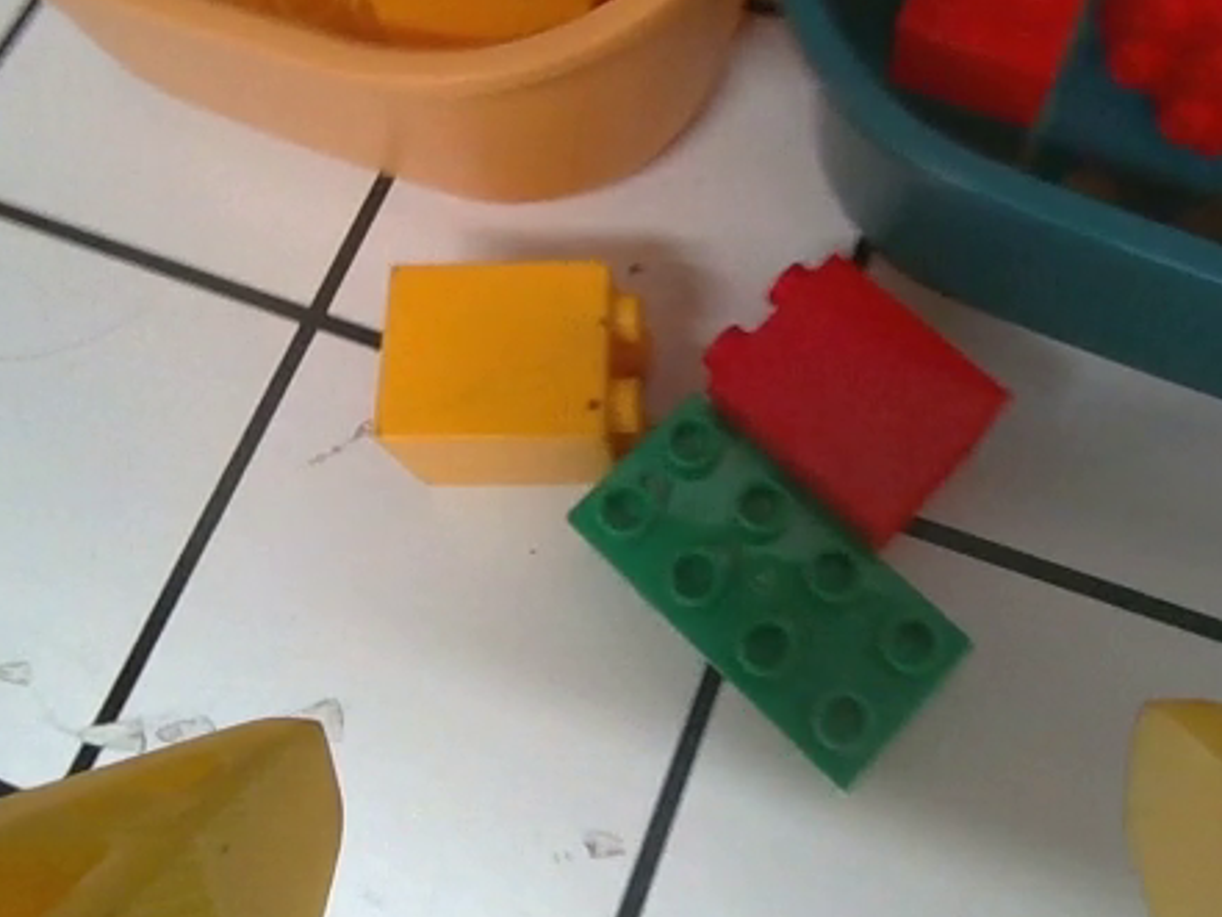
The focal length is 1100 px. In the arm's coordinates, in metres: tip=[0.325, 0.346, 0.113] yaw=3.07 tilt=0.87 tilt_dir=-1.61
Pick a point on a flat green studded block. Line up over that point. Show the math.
Flat green studded block: pixel (771, 591)
Where the gripper would land: (748, 800)
Gap right in the image ≈ 0.005 m
Gap up in the image ≈ 0.030 m
Image right, in the arm's axes = (cos(yaw), sin(yaw)) = (cos(3.07), sin(3.07)) = (-0.997, 0.072)
Image up, in the arm's axes = (-sin(yaw), cos(yaw)) = (-0.072, -0.997)
Move = gap right × image right + gap up × image up = 0.005 × (-0.997, 0.072) + 0.030 × (-0.072, -0.997) = (-0.007, -0.030) m
Goal = tip + move = (0.325, 0.346) + (-0.007, -0.030) = (0.318, 0.316) m
Distance to move = √((-0.007)² + (-0.030)²) = 0.031 m
Lined up already (within 0.02 m)? 0.031 ≥ 0.02, so no
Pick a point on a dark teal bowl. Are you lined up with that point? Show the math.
Dark teal bowl: pixel (1120, 286)
Where the gripper would land: (748, 800)
Gap right in the image ≈ 0.059 m
Gap up in the image ≈ 0.069 m
Image right, in the arm's axes = (cos(yaw), sin(yaw)) = (cos(3.07), sin(3.07)) = (-0.997, 0.072)
Image up, in the arm's axes = (-sin(yaw), cos(yaw)) = (-0.072, -0.997)
Move = gap right × image right + gap up × image up = 0.059 × (-0.997, 0.072) + 0.069 × (-0.072, -0.997) = (-0.064, -0.065) m
Goal = tip + move = (0.325, 0.346) + (-0.064, -0.065) = (0.261, 0.281) m
Distance to move = √((-0.064)² + (-0.065)²) = 0.091 m
Lined up (within 0.02 m)? 0.091 ≥ 0.02, so no
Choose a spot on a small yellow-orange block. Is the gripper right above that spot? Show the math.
Small yellow-orange block: pixel (502, 378)
Where the gripper would land: (748, 800)
Gap right in the image ≈ -0.038 m
Gap up in the image ≈ 0.064 m
Image right, in the arm's axes = (cos(yaw), sin(yaw)) = (cos(3.07), sin(3.07)) = (-0.997, 0.072)
Image up, in the arm's axes = (-sin(yaw), cos(yaw)) = (-0.072, -0.997)
Move = gap right × image right + gap up × image up = -0.038 × (-0.997, 0.072) + 0.064 × (-0.072, -0.997) = (0.033, -0.067) m
Goal = tip + move = (0.325, 0.346) + (0.033, -0.067) = (0.358, 0.279) m
Distance to move = √(0.033² + (-0.067)²) = 0.075 m
Lined up (within 0.02 m)? 0.075 ≥ 0.02, so no
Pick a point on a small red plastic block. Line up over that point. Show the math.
Small red plastic block: pixel (852, 397)
Where the gripper would land: (748, 800)
Gap right in the image ≈ 0.019 m
Gap up in the image ≈ 0.059 m
Image right, in the arm's axes = (cos(yaw), sin(yaw)) = (cos(3.07), sin(3.07)) = (-0.997, 0.072)
Image up, in the arm's axes = (-sin(yaw), cos(yaw)) = (-0.072, -0.997)
Move = gap right × image right + gap up × image up = 0.019 × (-0.997, 0.072) + 0.059 × (-0.072, -0.997) = (-0.023, -0.057) m
Goal = tip + move = (0.325, 0.346) + (-0.023, -0.057) = (0.302, 0.289) m
Distance to move = √((-0.023)² + (-0.057)²) = 0.061 m
Lined up already (within 0.02 m)? 0.061 ≥ 0.02, so no
